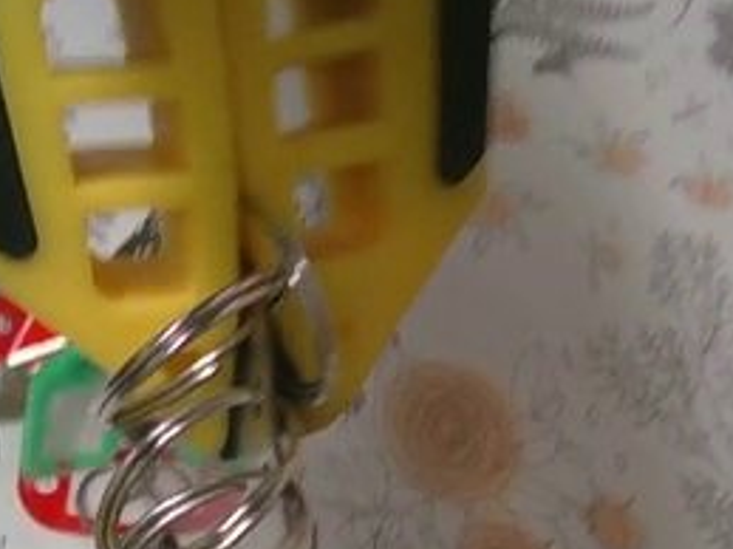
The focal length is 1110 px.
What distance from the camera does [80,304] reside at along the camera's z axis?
10.9 cm

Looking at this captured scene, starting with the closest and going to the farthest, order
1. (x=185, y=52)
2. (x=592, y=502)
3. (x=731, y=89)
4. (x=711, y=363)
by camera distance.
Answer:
(x=185, y=52), (x=592, y=502), (x=711, y=363), (x=731, y=89)

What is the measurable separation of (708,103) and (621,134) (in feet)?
0.153

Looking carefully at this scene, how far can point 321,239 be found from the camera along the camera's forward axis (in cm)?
11.7

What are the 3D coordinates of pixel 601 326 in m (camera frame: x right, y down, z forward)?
(0.072, 0.017, 0.339)

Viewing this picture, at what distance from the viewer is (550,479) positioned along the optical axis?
0.305 metres

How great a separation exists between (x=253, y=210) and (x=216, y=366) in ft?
0.052

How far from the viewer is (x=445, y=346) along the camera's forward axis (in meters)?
0.315

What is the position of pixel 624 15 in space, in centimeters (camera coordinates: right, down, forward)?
(9.3, -9.2, 41.6)

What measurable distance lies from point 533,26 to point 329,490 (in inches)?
7.59

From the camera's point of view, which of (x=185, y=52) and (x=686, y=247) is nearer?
(x=185, y=52)

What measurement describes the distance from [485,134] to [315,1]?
2.1cm

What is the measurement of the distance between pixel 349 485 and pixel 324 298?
0.573 ft

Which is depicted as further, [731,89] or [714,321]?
[731,89]

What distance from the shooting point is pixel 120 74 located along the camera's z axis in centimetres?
9.9

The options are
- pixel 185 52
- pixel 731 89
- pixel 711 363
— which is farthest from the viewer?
pixel 731 89

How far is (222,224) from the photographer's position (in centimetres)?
10.9

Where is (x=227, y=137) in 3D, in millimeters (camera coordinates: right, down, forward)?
(-13, -12, 105)

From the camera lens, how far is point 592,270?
1.144ft

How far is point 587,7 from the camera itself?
410mm

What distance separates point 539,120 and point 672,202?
5.3cm

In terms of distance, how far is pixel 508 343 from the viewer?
323mm
